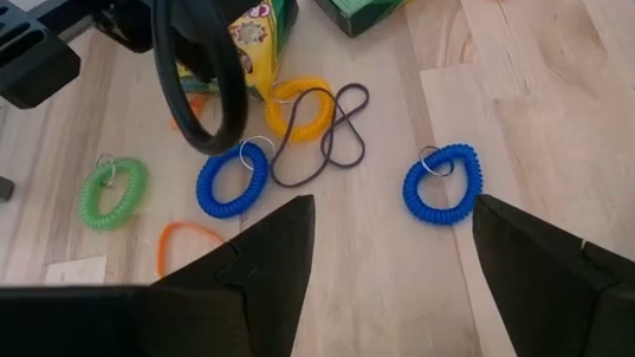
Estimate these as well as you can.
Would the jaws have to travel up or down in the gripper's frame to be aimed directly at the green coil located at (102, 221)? Down.
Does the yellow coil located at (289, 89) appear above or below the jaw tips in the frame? Above.
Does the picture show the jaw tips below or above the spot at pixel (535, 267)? Above.
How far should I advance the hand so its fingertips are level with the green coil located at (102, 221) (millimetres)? 132 mm.
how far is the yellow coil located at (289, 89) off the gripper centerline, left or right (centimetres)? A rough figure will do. Left: 7 cm.
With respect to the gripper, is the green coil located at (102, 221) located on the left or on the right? Left.
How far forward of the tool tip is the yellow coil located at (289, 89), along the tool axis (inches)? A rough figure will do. 8 in.
